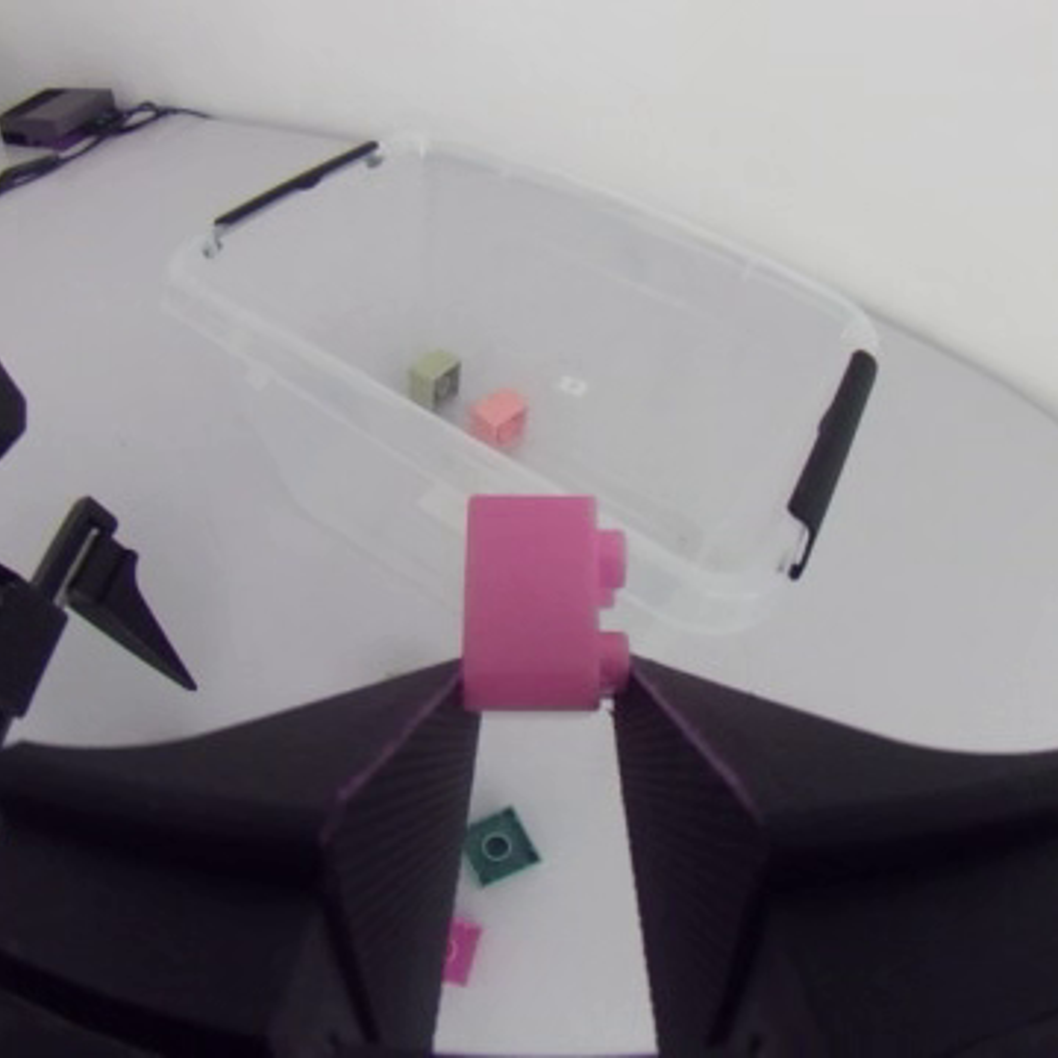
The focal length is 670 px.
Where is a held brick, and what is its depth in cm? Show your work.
Location: (539, 601)
Edges: (545, 495), (545, 709)
Apparent size = 709 - 495 = 214 px
Actual size: about 3.1 cm
Distance from the camera = focal length * actual size / apparent size = 670 * 3.1 / 214 = 9.7 cm
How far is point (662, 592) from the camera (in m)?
0.19
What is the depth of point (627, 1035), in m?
0.24
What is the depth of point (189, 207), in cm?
58.6
